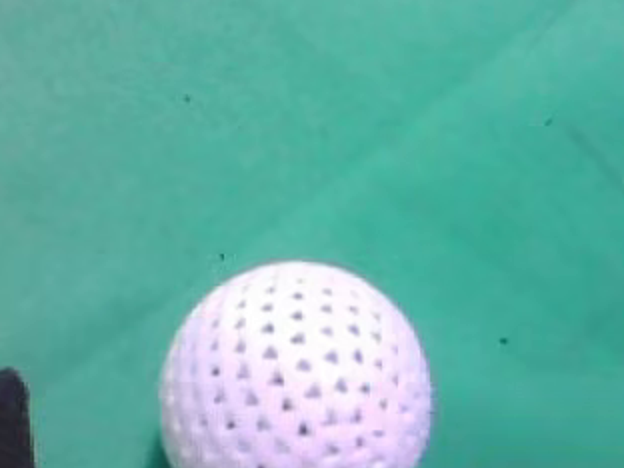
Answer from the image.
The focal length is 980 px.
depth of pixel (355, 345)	14 cm
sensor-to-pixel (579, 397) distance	17 cm
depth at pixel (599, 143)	17 cm
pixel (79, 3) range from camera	18 cm
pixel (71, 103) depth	18 cm
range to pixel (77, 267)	18 cm
